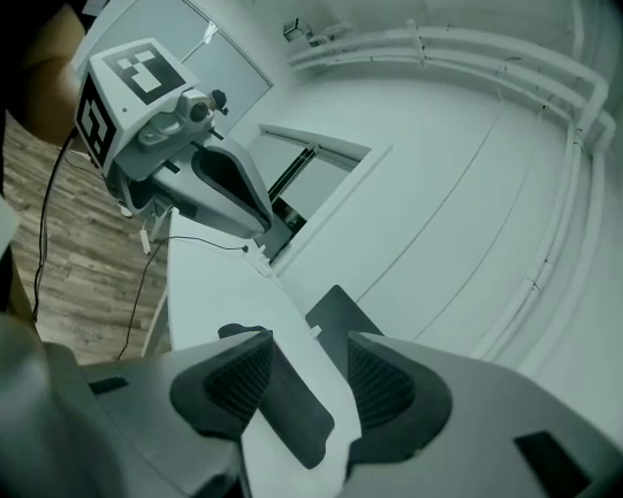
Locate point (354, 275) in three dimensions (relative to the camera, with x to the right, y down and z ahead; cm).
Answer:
(21.3, 13.3, 85.4)

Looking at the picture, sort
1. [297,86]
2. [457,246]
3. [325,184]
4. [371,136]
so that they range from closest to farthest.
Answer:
[457,246] < [371,136] < [325,184] < [297,86]

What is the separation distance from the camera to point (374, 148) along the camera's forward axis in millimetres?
976

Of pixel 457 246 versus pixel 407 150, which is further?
pixel 407 150

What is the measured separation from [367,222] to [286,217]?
0.76m

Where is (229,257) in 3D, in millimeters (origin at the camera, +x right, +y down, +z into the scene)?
(-376, 39, 752)

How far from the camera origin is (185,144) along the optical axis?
10.5 centimetres

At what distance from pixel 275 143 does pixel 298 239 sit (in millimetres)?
1556

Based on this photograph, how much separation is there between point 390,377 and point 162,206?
0.19m

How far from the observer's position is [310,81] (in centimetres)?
190.1

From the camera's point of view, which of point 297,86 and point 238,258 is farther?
point 297,86

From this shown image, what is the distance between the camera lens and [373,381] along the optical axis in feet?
0.25

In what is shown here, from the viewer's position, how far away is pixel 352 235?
2.976 ft

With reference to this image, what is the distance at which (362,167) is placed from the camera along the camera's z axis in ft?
3.21

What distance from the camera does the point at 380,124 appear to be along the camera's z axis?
40.87 inches

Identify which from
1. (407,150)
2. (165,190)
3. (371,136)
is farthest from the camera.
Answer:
(371,136)

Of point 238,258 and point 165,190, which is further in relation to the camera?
point 238,258

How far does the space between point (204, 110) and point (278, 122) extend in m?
2.27

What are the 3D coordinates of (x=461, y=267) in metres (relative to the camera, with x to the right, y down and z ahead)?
(0.644, 0.085, 0.617)

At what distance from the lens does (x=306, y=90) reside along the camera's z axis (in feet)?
5.97

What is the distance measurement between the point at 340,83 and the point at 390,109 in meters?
1.01

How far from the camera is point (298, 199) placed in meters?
1.44

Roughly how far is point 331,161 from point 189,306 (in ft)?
4.70
